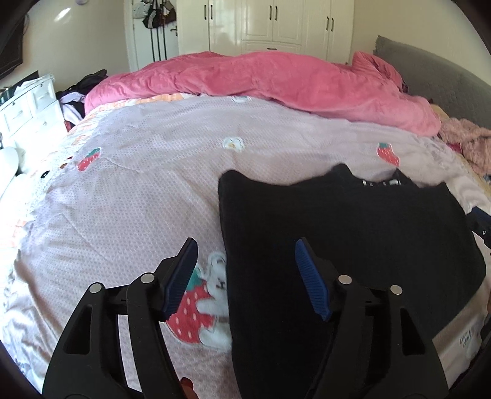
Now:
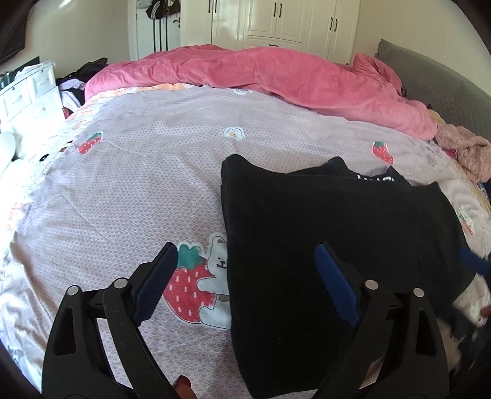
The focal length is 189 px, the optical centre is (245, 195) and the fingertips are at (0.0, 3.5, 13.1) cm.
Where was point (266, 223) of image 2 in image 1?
[266, 242]
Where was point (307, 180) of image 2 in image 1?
[308, 190]
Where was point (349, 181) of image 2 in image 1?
[353, 188]
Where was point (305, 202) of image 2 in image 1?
[307, 216]
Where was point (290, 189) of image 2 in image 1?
[291, 201]
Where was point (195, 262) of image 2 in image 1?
[195, 284]
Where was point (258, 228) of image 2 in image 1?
[257, 247]
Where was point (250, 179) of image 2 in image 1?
[247, 195]
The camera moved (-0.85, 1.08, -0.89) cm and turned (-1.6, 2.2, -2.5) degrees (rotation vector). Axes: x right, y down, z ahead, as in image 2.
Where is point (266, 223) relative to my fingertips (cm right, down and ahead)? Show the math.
Match in image 1: (266, 242)
Lens distortion: small
With the camera's turn undone = (266, 242) rotated by (1.6, -2.2, 2.5) degrees = (257, 237)
Disparity in y = 237 − 223 = 14 px
Pixels from centre = 237 − 195 = 42 px
Depth = (focal length × move down − pixels from centre × move ahead) / disparity = (189 × 1.08 − 42 × (-0.89)) / 14 = (204.12 − (-37.38)) / 14 = 241.5 / 14 = 17.2 cm
Right of the camera = (x − centre x) × depth / focal length = (266 − 245) × 17.2 / 189 = 1.9 cm
Down from the camera = (y − centre y) × depth / focal length = (223 − 195) × 17.2 / 189 = 2.5 cm
Offset = (right, down, depth) − fingertips = (1.9, 2.5, 17.2) − (0.0, 3.5, 13.1) = (1.9, -1.0, 4.1) cm
If I closed now, would that point be between the fingertips? no
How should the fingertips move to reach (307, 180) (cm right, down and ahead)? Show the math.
Match in image 1: (308, 190)
Lens distortion: small
With the camera's turn undone = (308, 190) rotated by (1.6, -2.2, 2.5) degrees = (300, 187)
Disparity in x = 300 − 307 = -7 px, too small to triangulate
Estimated depth ≈ 21.1 cm
Right of the camera ≈ 7.1 cm
Down from the camera ≈ -1.8 cm
Offset = (right, down, depth) − fingertips = (7.1, -1.8, 21.1) − (0.0, 3.5, 13.1) = (7.1, -5.3, 8.0) cm
If I closed now, would that point be between the fingertips? no
